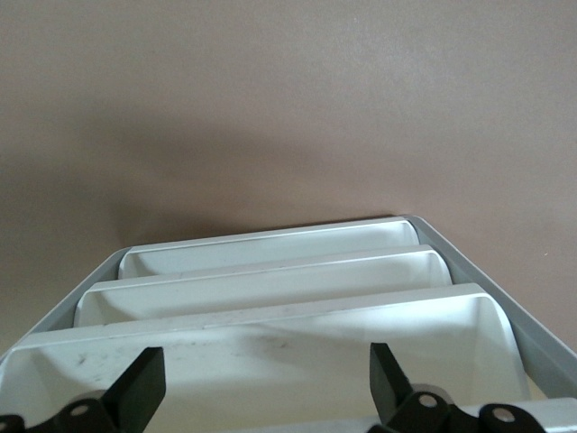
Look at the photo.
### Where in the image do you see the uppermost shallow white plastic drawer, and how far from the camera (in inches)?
<270, 344>, 7.2 inches

